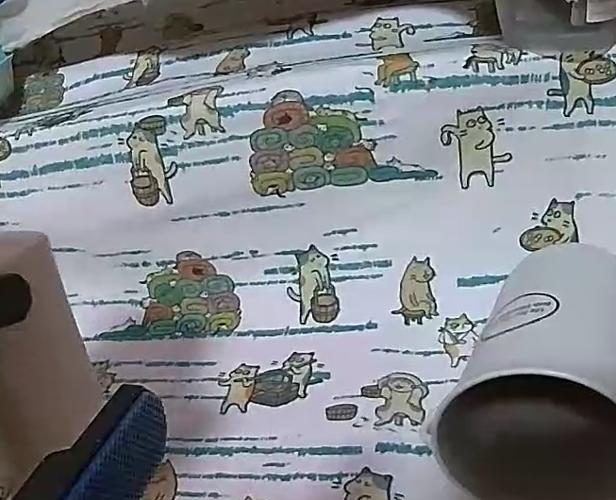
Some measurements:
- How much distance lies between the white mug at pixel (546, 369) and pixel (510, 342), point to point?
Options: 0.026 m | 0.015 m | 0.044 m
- 0.026 m
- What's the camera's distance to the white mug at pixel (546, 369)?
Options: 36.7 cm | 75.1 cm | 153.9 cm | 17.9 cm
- 17.9 cm
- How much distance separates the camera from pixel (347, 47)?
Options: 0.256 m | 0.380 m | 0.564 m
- 0.380 m
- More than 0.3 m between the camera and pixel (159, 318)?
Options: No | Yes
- Yes
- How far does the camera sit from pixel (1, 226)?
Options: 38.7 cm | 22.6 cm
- 38.7 cm
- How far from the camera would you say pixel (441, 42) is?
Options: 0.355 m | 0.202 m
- 0.355 m
